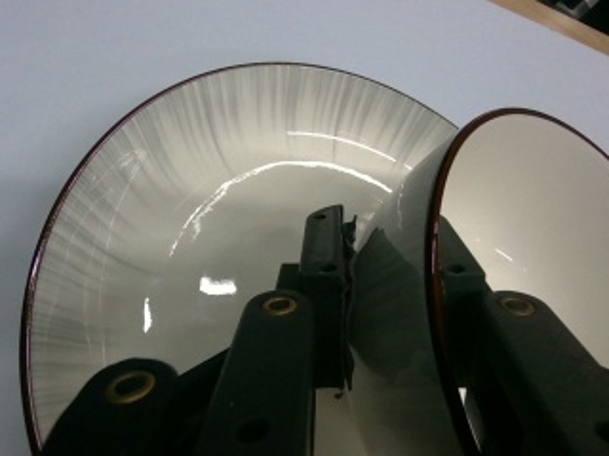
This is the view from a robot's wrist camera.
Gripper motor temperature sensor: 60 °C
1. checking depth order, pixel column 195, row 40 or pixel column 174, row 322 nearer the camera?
pixel column 174, row 322
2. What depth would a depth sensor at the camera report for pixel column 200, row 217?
roughly 0.136 m
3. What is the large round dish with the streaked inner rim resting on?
It is resting on the pale tabletop.
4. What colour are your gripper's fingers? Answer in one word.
Black
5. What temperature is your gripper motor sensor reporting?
60 °C
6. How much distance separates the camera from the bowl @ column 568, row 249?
roughly 0.163 m
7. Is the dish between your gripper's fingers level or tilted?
It is tilted to one side.
